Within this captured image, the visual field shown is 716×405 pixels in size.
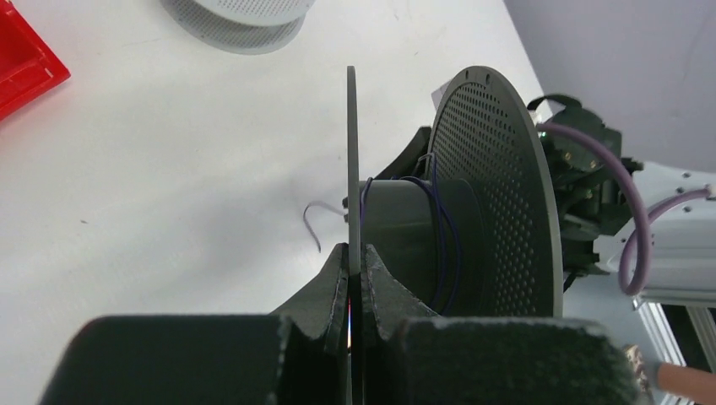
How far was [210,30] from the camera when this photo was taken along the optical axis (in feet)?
1.503

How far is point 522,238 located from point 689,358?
107.3cm

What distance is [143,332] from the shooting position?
0.105 feet

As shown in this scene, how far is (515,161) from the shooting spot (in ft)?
0.478

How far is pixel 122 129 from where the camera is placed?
0.401 meters

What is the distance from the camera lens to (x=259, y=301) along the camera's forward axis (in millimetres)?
440

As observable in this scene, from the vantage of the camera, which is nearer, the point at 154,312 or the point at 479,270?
the point at 479,270

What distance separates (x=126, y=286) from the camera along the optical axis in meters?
0.381

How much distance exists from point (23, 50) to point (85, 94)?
5.8 cm

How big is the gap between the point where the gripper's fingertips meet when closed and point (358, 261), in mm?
33

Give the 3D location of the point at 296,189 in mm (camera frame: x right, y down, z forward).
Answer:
(-87, -23, 482)

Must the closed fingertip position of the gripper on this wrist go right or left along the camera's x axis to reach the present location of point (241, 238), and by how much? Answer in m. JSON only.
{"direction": "left", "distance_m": 0.146}

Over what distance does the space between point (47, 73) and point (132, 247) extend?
186mm

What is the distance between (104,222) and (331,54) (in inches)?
14.38

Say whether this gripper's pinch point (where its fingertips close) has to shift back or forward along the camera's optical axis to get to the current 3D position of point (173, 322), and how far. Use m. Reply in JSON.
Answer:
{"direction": "back", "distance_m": 0.116}

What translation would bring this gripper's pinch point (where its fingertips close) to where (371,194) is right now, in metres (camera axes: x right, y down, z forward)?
(0.006, -0.025, 0.039)

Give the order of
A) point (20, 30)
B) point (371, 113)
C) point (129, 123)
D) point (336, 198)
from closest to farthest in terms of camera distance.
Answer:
point (20, 30), point (129, 123), point (336, 198), point (371, 113)

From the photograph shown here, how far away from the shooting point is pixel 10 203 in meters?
0.349

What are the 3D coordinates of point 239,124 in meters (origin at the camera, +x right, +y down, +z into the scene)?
(-0.156, -0.104, 0.461)

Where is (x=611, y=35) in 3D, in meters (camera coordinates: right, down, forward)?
(0.451, -0.311, 0.657)

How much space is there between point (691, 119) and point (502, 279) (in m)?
0.709

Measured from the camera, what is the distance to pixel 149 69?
42.2 centimetres

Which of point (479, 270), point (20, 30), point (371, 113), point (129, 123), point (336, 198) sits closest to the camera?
point (479, 270)

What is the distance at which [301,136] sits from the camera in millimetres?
496

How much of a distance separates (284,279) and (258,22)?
1.012 ft

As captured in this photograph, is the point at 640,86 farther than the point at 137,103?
Yes

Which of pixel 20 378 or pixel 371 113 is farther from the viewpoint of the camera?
pixel 371 113
